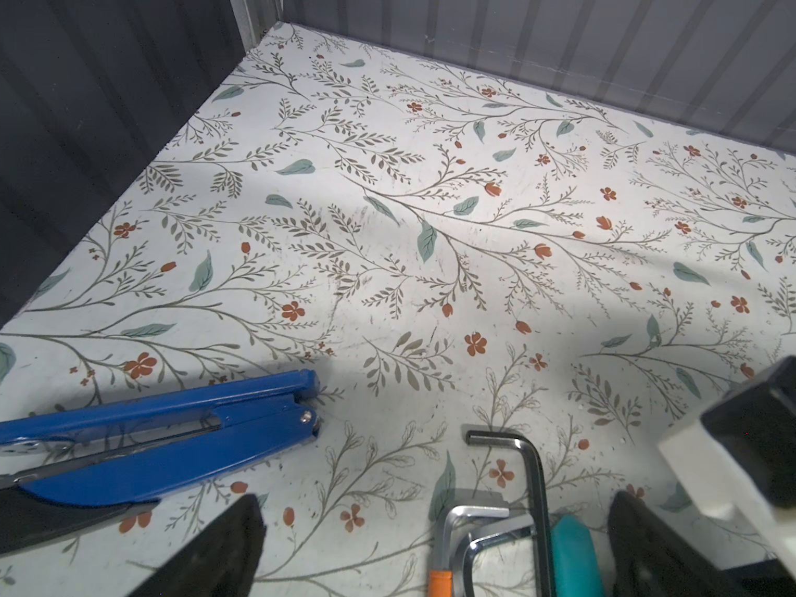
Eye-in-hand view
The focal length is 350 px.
in the image, relative to the teal plastic knife handle @ x=577, y=571, is the blue stapler @ x=206, y=430 left or right? Answer: left
Using the blue stapler @ x=206, y=430 as the origin, is the teal plastic knife handle @ x=577, y=571 up or down along the image's vertical axis? Answer: down
Would the gripper's fingertips be past the teal plastic knife handle @ x=577, y=571 after a 0.03 metres push forward? Answer: No
